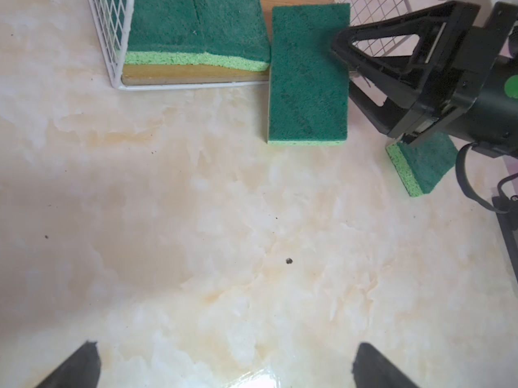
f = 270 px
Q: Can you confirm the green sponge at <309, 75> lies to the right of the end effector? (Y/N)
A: Y
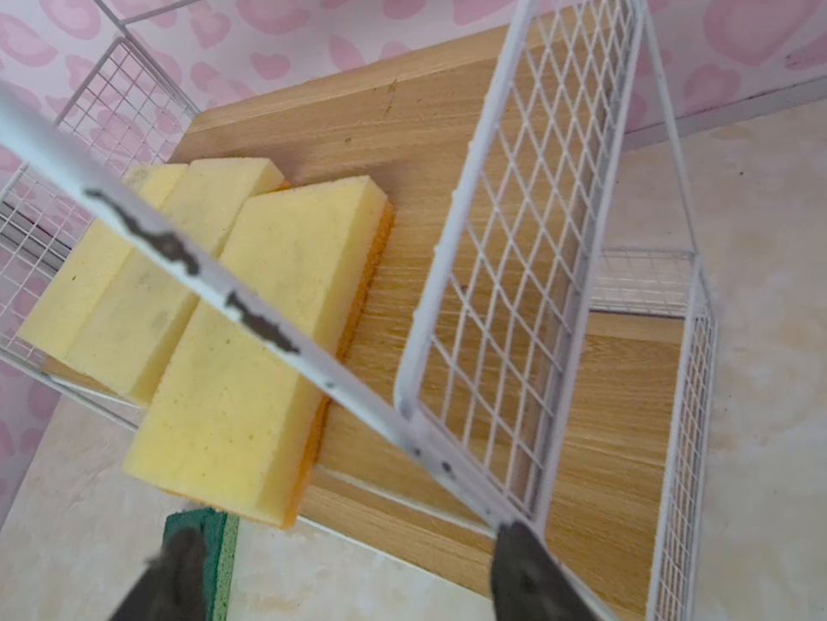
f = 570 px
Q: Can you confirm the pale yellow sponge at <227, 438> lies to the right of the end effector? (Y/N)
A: N
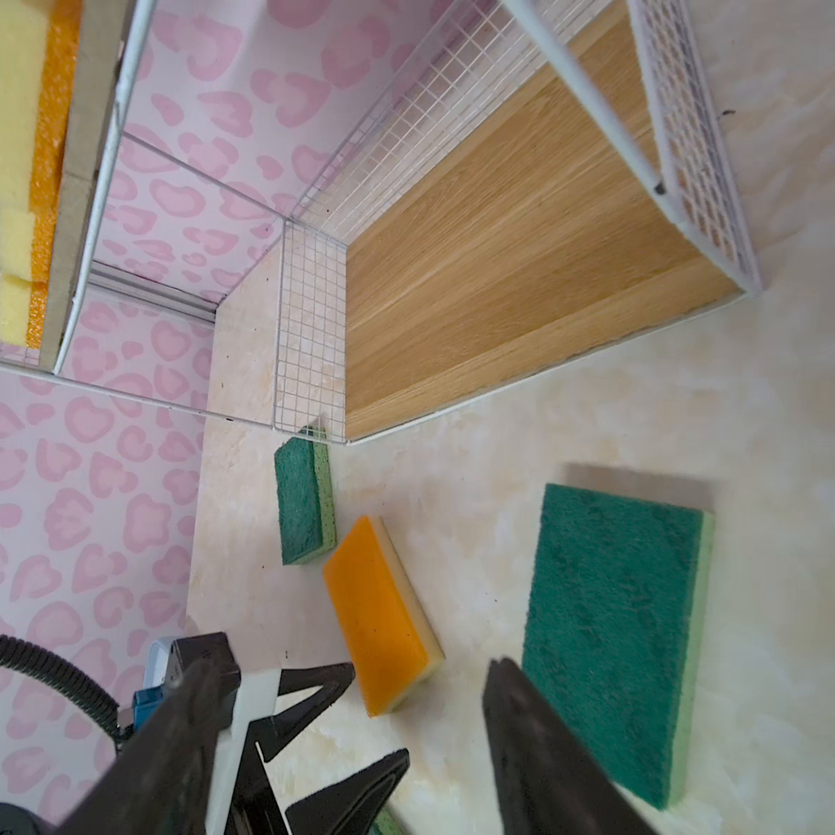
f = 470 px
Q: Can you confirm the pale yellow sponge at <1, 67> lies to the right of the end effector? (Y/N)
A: N
